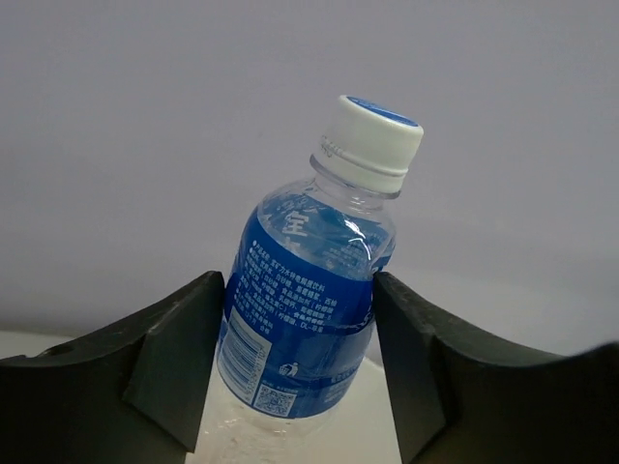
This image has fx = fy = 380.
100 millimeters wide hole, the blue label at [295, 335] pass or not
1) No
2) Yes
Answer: 2) Yes
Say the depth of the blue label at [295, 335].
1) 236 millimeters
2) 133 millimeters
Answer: 2) 133 millimeters
